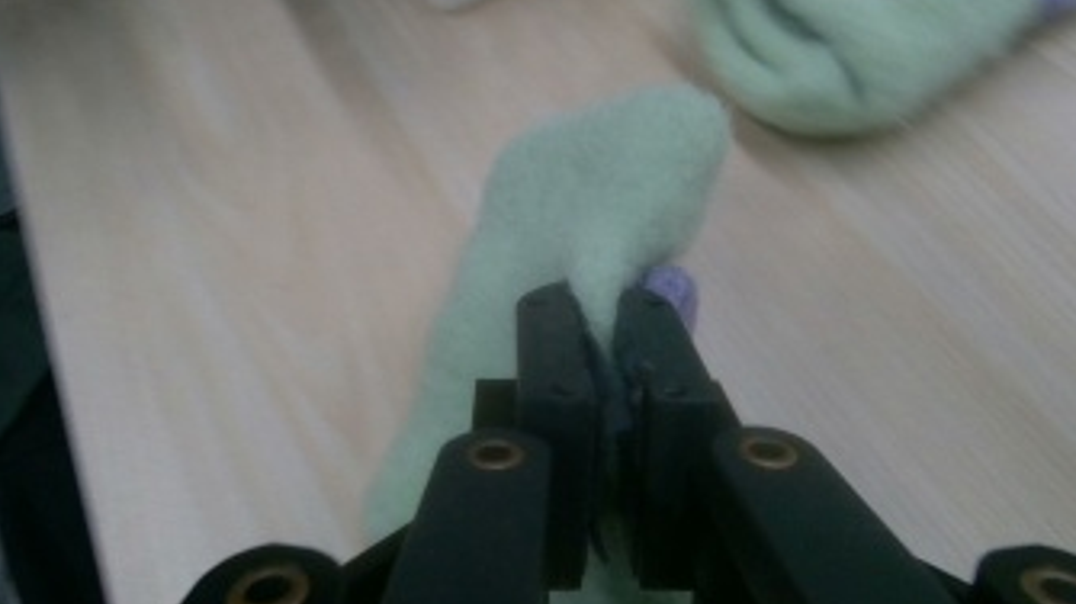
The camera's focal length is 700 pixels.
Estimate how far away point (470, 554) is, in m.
0.055
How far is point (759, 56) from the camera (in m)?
0.178
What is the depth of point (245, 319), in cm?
17.9
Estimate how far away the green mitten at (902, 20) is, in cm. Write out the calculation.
Actual span ≈ 9.0 cm
Edges: (695, 20), (1048, 20)
Span in the image = 1048 − 695 = 353 px
Depth = focal length × actual span / span in the image = 700 × 9.0 / 353 = 17.8 cm
